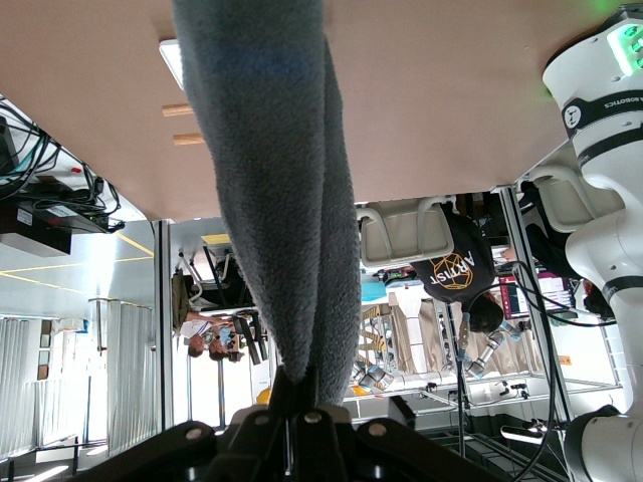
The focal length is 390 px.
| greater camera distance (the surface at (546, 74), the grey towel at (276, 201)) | surface at (546, 74) |
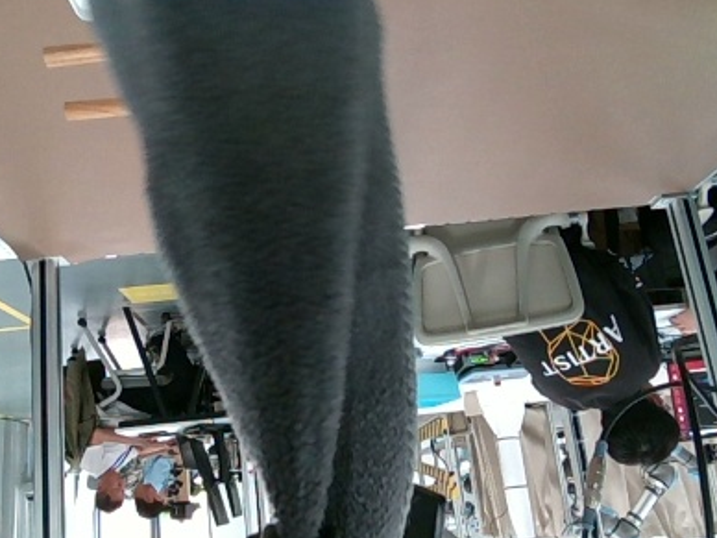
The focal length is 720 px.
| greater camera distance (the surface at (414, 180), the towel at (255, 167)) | surface at (414, 180) |
